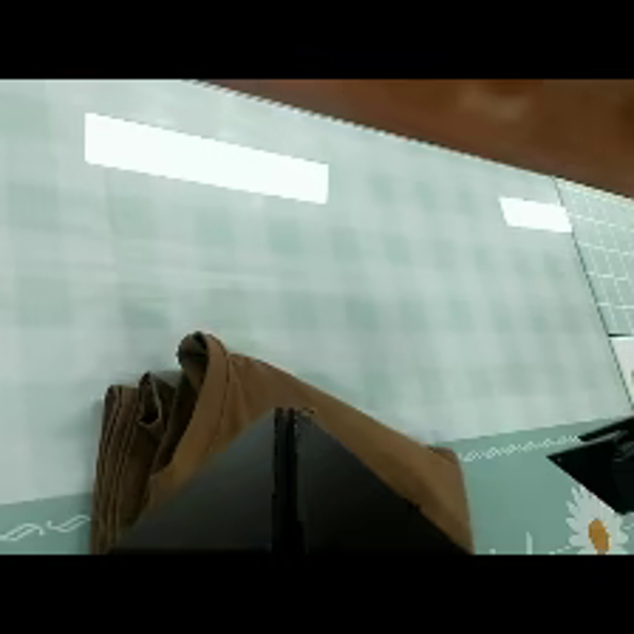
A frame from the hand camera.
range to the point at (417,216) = 0.768 metres.
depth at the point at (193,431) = 0.459 metres.
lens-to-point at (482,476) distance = 0.686 metres.
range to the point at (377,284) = 0.691 metres.
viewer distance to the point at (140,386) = 0.474 metres.
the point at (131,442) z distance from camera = 0.460 metres.
